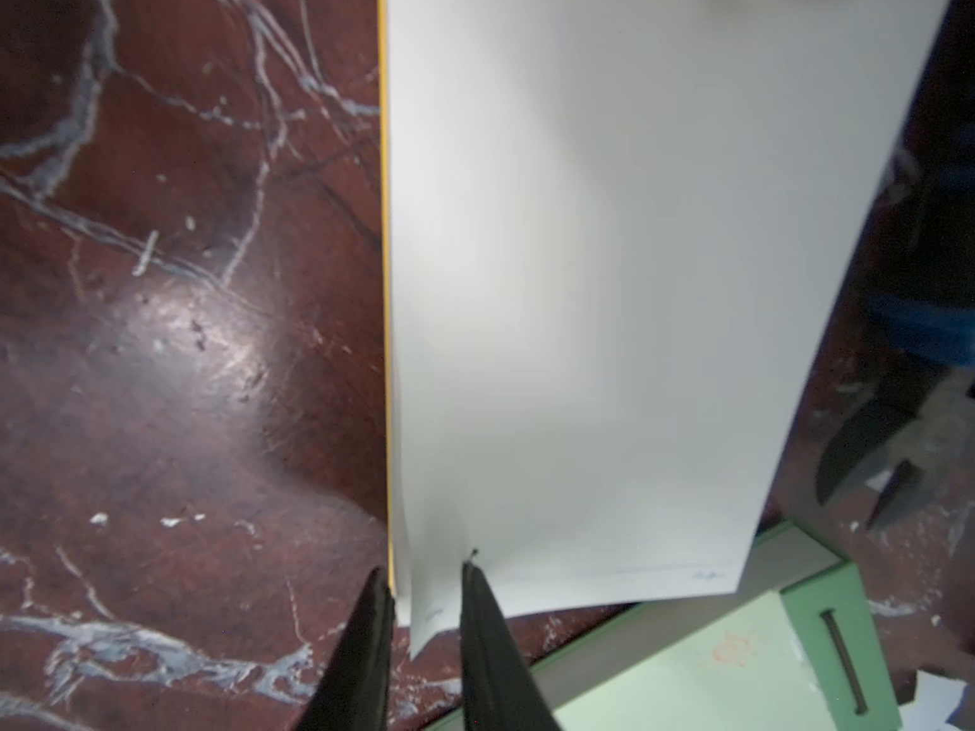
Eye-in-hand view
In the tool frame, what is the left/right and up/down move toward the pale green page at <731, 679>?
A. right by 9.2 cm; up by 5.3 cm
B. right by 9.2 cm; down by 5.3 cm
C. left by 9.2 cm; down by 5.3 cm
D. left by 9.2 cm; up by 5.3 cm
B
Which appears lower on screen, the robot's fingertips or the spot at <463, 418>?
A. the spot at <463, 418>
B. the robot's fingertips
B
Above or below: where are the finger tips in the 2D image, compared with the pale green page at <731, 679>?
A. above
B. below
A
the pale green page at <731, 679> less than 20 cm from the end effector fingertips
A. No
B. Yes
B
